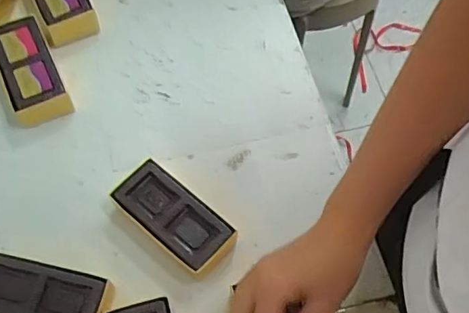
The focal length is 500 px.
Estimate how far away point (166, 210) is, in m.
0.451
